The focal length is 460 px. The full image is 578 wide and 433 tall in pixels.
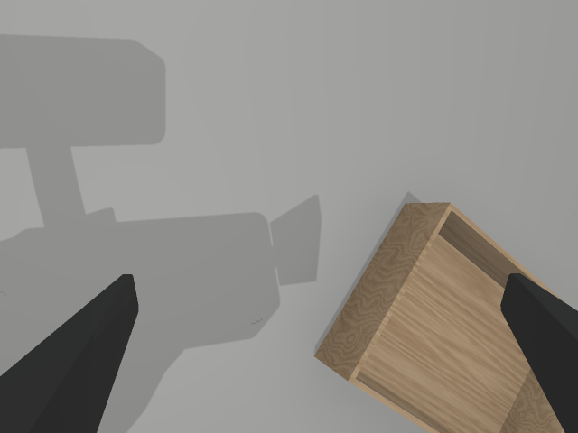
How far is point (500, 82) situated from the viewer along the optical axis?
0.914 feet

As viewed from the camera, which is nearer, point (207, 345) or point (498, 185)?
point (207, 345)

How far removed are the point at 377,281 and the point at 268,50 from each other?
12.7cm

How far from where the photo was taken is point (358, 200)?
245 mm

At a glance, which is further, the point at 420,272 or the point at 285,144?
the point at 420,272

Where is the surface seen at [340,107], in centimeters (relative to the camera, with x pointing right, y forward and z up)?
(2.7, 24.0, 5.7)

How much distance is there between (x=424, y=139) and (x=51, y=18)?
0.632 ft

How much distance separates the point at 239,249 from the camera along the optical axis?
0.222 meters

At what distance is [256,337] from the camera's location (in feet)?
0.741

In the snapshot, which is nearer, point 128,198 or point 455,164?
point 128,198

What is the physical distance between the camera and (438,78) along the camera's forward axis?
0.262m

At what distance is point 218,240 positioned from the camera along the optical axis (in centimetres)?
21.8

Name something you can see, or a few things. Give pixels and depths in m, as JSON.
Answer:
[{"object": "tray", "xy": [439, 329], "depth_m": 0.261}]

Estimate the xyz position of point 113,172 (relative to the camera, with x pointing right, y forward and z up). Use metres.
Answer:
(-0.077, 0.201, 0.019)

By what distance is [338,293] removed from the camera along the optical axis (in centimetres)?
24.1

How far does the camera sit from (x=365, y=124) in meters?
0.246

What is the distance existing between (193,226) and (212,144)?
0.040m

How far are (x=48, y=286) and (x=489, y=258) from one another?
21.7 centimetres
